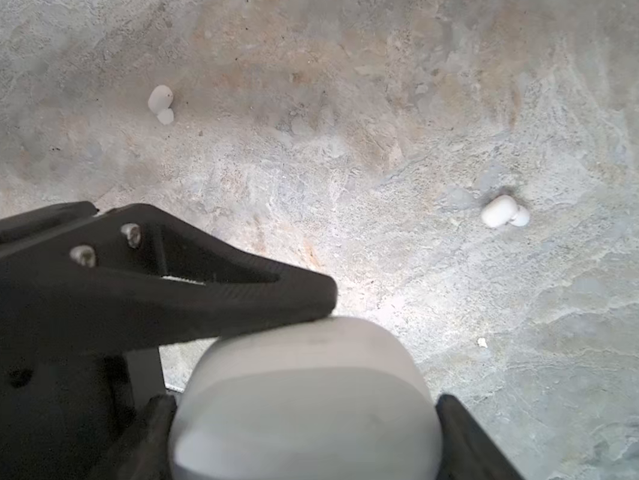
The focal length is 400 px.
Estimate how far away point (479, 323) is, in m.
0.274
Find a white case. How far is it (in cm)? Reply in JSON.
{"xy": [303, 360], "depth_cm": 8.6}
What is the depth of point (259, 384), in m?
0.083
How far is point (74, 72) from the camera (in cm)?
34.4
